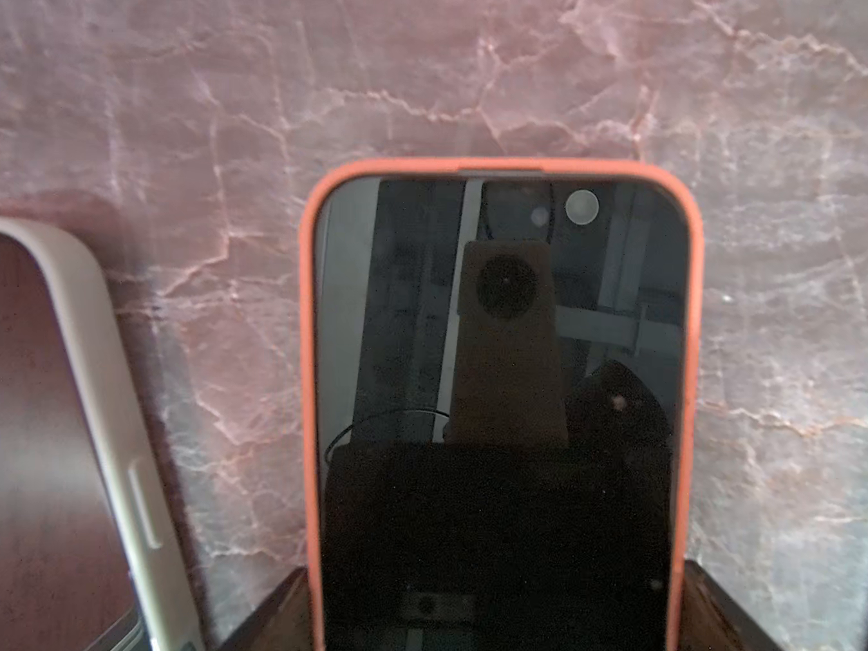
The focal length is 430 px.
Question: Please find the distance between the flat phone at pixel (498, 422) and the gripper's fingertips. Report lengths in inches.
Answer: 1.4 in away.

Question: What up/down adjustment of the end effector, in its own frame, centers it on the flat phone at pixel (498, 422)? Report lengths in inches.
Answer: It's 1.4 in up in the gripper's frame.

